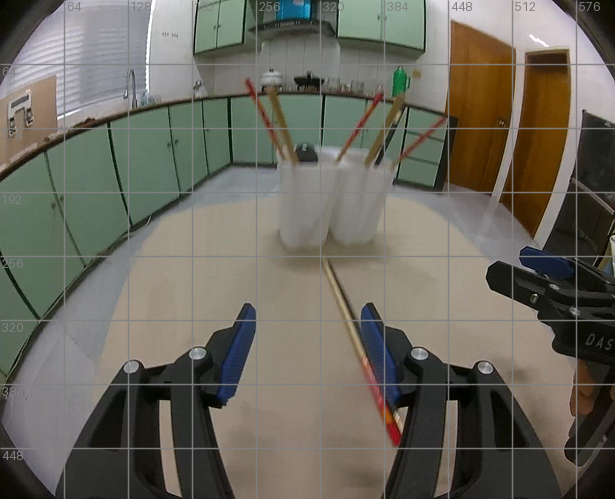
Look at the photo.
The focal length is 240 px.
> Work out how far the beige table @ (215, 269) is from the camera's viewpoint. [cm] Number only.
27.4
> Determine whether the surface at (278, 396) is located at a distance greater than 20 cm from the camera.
No
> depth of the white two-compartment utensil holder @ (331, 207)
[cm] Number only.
28.3
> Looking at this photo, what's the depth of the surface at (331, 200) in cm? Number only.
27.3
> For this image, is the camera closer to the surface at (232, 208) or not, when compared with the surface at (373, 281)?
No
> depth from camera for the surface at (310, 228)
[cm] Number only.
29.5
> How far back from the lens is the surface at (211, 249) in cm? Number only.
30.3
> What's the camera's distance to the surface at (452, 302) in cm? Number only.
24.1
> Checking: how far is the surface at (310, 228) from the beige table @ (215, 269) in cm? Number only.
12.9
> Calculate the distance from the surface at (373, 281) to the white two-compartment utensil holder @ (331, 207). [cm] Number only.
10.2
